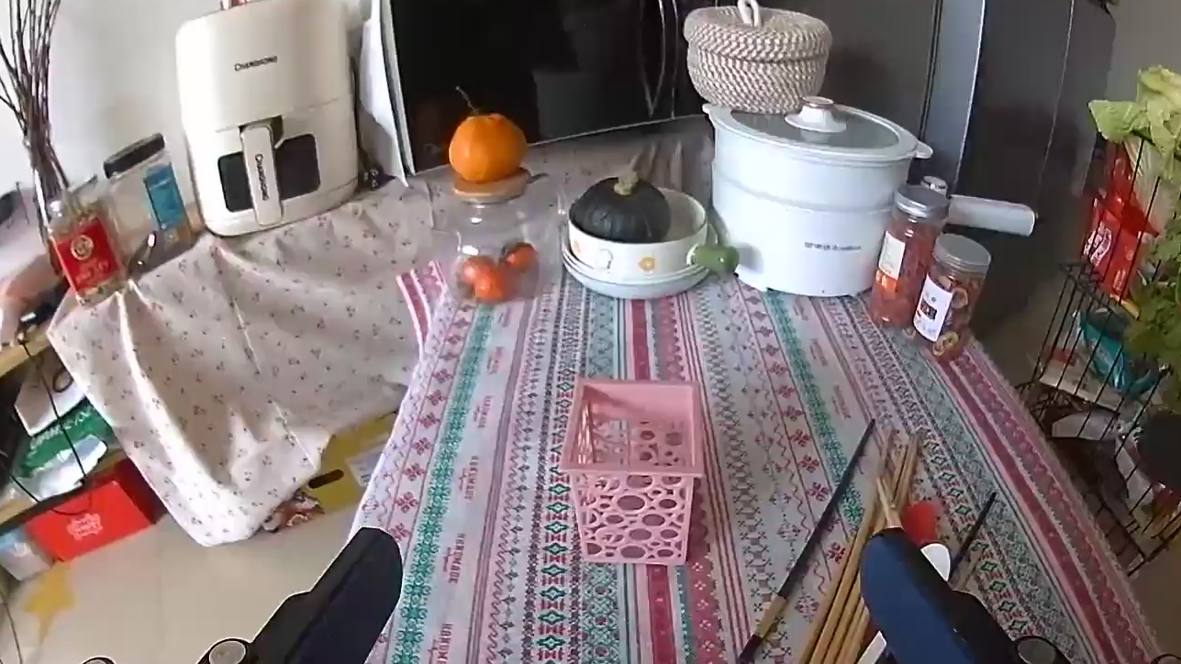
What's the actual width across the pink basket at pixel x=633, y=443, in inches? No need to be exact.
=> 3 in
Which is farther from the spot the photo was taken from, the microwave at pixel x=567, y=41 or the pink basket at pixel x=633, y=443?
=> the microwave
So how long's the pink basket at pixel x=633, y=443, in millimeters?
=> 118 mm
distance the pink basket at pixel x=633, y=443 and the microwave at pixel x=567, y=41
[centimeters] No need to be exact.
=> 52 cm
